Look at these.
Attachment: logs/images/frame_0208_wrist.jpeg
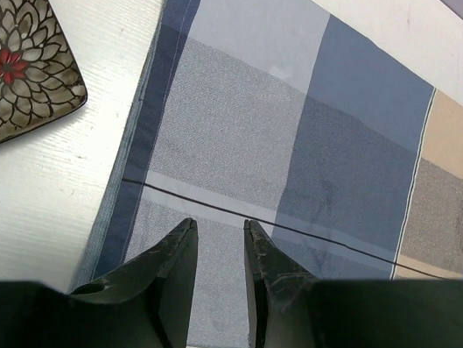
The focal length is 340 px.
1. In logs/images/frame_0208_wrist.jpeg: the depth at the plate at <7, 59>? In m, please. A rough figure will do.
0.28
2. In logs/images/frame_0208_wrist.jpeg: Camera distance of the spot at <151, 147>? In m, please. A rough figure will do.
0.33
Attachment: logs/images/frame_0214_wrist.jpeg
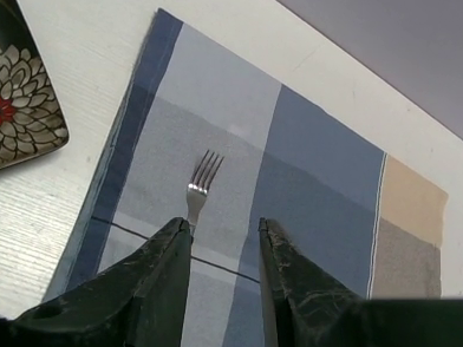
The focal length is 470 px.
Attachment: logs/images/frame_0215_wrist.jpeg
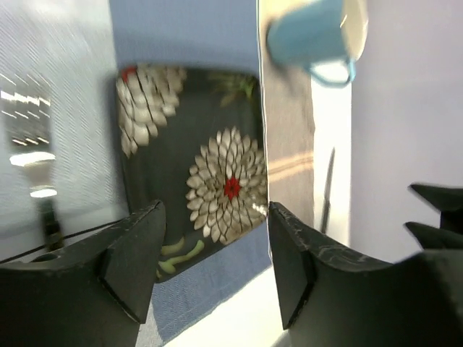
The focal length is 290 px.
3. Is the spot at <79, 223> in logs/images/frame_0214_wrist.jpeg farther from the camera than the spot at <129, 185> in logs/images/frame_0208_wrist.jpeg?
yes
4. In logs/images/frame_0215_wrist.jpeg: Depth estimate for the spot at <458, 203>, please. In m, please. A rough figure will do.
0.35
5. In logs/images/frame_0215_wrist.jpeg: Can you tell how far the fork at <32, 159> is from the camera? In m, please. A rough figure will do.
0.19
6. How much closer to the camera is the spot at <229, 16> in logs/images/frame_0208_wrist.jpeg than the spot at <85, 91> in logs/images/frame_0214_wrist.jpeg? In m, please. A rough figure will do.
0.11
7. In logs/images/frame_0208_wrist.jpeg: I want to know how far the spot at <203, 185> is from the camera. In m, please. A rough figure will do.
0.35
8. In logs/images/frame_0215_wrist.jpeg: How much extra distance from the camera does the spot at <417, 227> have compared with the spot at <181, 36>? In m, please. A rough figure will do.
0.05
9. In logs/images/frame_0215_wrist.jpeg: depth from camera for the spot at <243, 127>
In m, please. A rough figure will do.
0.35
